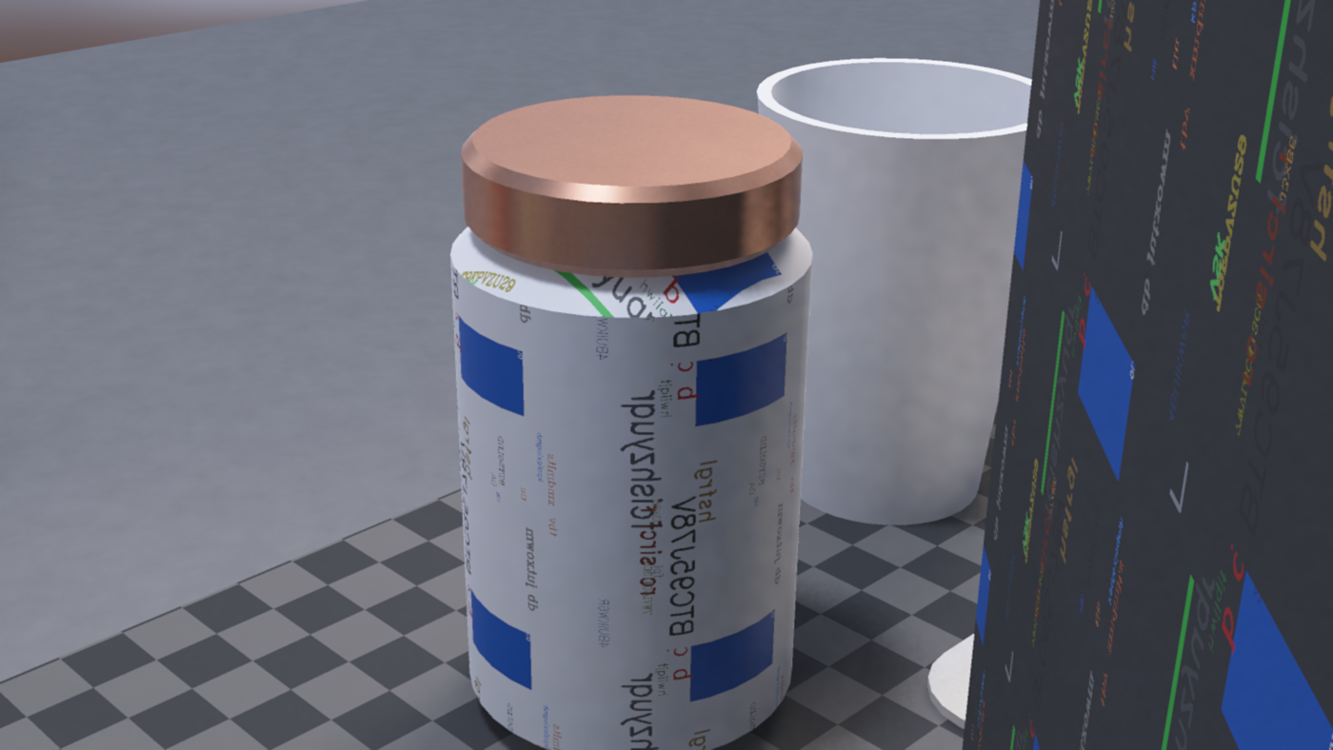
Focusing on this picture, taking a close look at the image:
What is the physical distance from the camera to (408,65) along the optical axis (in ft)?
15.113

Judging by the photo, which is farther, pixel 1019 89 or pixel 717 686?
pixel 1019 89

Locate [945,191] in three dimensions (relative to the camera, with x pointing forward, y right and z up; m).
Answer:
(0.343, 0.058, 0.038)

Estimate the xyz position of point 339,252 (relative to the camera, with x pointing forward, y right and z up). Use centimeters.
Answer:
(324.9, -64.0, 23.9)

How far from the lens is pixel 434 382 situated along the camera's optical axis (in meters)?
2.706

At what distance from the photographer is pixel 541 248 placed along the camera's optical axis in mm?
262

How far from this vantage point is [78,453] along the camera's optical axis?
2.464m

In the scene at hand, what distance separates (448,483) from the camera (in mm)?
2390

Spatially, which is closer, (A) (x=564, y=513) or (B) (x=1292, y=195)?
(B) (x=1292, y=195)

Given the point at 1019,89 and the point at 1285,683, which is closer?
the point at 1285,683

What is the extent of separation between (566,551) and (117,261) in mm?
3104

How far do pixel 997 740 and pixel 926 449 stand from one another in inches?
4.67

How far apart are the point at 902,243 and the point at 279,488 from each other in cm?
211.8

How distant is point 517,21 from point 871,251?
490.9cm

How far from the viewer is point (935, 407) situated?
37.1 cm

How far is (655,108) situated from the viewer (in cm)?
29.7

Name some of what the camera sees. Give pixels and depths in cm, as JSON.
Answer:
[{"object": "jar", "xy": [630, 418], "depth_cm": 26.7}]

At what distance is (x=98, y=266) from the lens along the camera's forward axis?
316.9 centimetres
